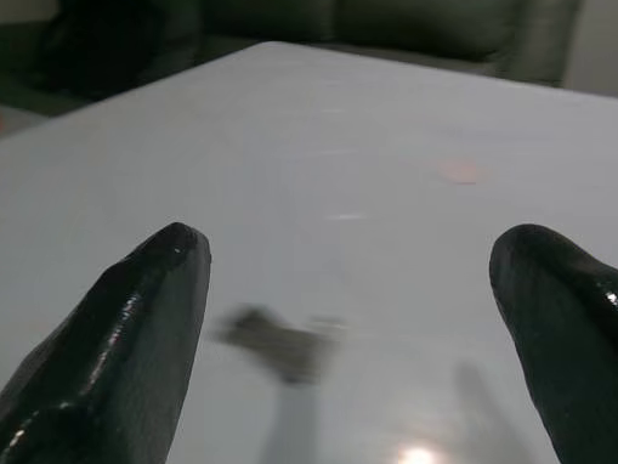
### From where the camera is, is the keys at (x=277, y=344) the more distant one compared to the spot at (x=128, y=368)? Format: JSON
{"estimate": true}

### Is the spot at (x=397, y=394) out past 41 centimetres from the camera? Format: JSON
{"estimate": false}

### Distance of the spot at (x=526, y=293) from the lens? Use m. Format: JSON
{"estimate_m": 0.088}

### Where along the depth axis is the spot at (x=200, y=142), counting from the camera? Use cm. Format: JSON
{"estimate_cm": 43.6}

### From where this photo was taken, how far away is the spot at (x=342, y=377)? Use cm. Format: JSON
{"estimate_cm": 21.3}

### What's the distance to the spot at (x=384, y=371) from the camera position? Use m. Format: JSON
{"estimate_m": 0.217}

